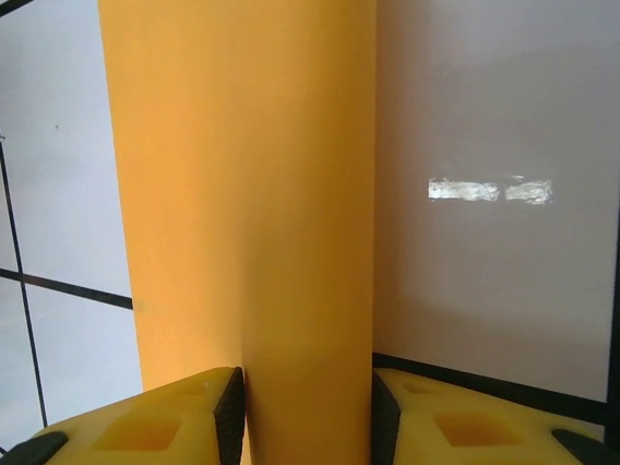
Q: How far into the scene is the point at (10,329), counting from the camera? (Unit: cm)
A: Somewhere near 19.0 cm.
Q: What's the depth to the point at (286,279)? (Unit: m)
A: It's roughly 0.080 m from the lens.
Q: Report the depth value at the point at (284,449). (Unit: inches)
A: The point at (284,449) sits about 3.5 in away.
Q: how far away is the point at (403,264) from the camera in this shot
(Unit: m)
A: Its depth is about 0.084 m.
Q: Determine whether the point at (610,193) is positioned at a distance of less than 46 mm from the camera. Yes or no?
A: no
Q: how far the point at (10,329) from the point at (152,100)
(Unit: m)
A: Roughly 0.147 m.
